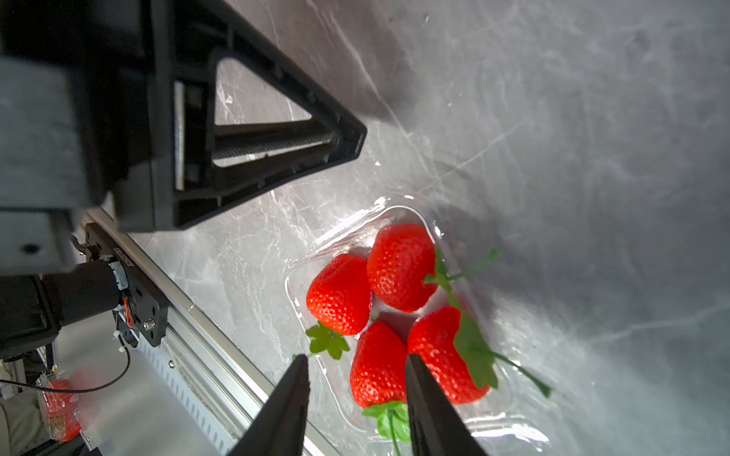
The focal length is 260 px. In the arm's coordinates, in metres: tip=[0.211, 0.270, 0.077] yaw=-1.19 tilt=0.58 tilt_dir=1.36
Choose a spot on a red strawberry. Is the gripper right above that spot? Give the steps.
Red strawberry: pixel (401, 262)
Where the gripper would land: (412, 299)
Offset right in the image ≈ 0.004 m
Offset up in the image ≈ 0.031 m
Image right, in the arm's axes = (cos(yaw), sin(yaw)) = (cos(-1.19), sin(-1.19)) = (0.372, -0.928)
Image up, in the arm's axes = (-sin(yaw), cos(yaw)) = (0.928, 0.372)
Move = offset right · image right + offset up · image up = 0.004 · (0.372, -0.928) + 0.031 · (0.928, 0.372) = (0.030, 0.008) m
Target = tip + move = (0.211, 0.270) + (0.030, 0.008) = (0.241, 0.278) m
Distance to move = √(0.030² + 0.008²) = 0.031 m
Lined up (within 0.02 m)? 0.031 ≥ 0.02, so no
